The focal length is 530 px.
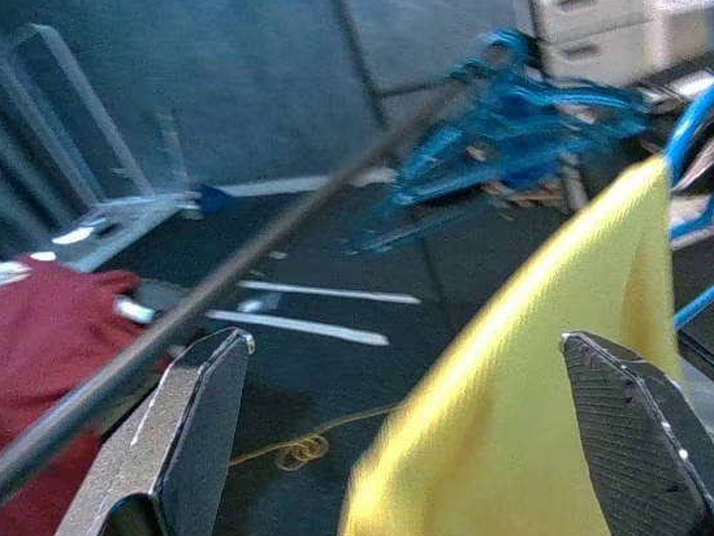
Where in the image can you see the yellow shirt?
(531,413)

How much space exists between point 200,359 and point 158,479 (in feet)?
0.09

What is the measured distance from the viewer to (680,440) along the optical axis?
0.234ft

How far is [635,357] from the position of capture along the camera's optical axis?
89 millimetres

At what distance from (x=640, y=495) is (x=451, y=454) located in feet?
0.15

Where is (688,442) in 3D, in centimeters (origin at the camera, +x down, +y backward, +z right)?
(2.4, -7.1, 4.6)

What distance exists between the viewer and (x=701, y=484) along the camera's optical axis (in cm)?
6.6

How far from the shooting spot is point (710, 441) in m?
0.07

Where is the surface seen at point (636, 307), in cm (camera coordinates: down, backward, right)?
(1.2, -15.5, 8.3)

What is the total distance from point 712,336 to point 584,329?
85.6 centimetres

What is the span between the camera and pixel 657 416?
7.5 cm

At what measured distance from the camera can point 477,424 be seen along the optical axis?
0.382ft

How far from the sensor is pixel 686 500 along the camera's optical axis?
2.65 inches

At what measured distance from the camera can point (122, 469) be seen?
0.07m
